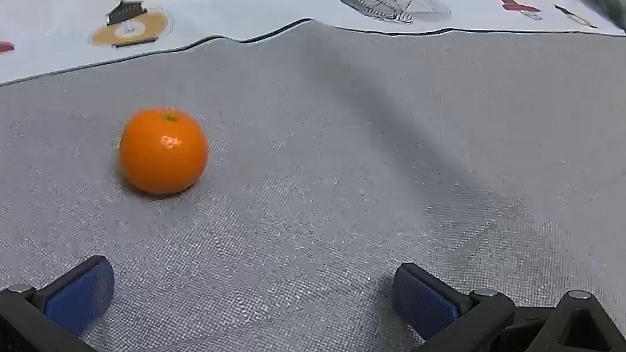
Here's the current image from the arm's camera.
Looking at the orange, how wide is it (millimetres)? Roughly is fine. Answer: 39
